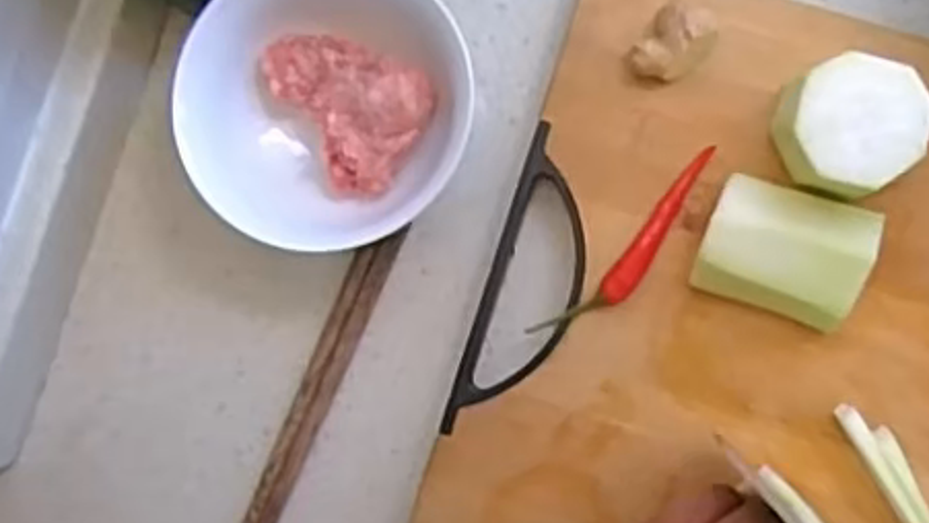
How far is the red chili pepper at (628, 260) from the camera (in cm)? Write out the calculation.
Edge pixels: (714, 146), (530, 335)
Actual size ≈ 10.1 cm
Size in pixels = √((714 - 530)² + (335 - 146)²) = 264 px
Focal length ≈ 1140 px
Depth = focal length · actual size / size in pixels = 1140 · 10.1 / 264 = 43.6 cm
